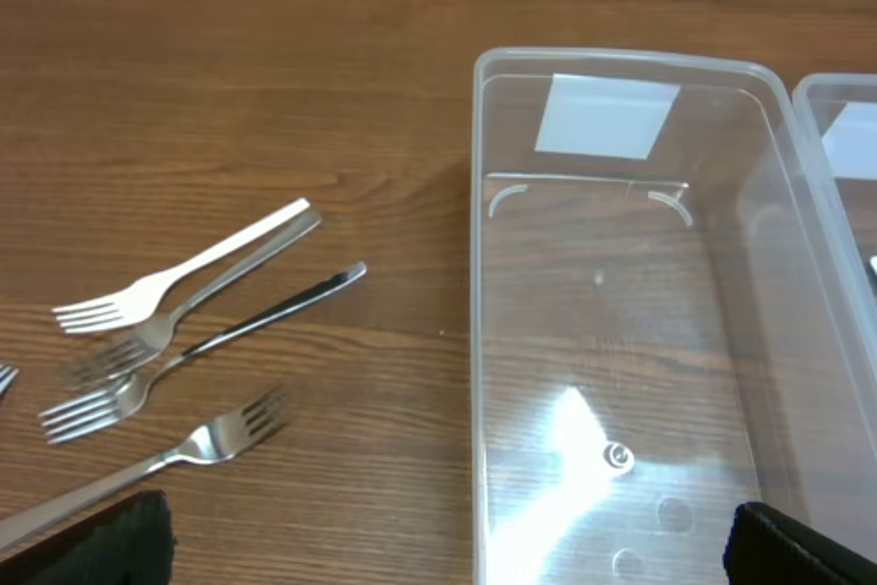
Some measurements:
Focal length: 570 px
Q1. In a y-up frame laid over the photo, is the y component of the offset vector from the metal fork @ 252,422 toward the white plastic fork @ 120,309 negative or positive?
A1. positive

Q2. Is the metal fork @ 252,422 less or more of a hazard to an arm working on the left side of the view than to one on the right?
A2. more

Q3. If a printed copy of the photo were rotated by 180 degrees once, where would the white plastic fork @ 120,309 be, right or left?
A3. right

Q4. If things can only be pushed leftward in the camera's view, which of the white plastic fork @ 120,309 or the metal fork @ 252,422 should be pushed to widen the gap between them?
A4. the white plastic fork

